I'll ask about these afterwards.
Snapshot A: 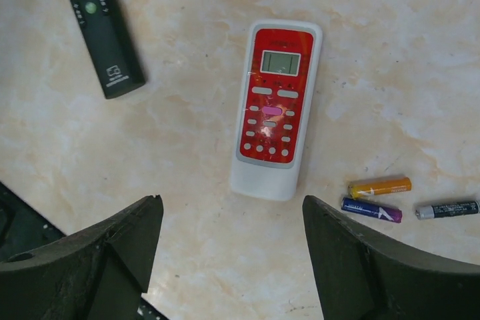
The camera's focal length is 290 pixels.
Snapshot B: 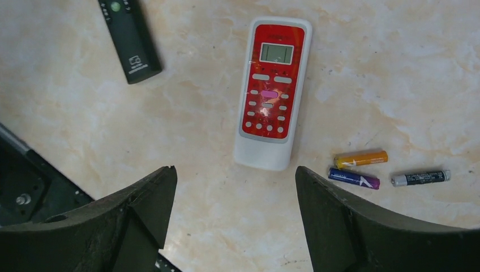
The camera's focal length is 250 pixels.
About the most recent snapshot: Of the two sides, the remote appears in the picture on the left.
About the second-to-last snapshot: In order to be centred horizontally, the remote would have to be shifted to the right.
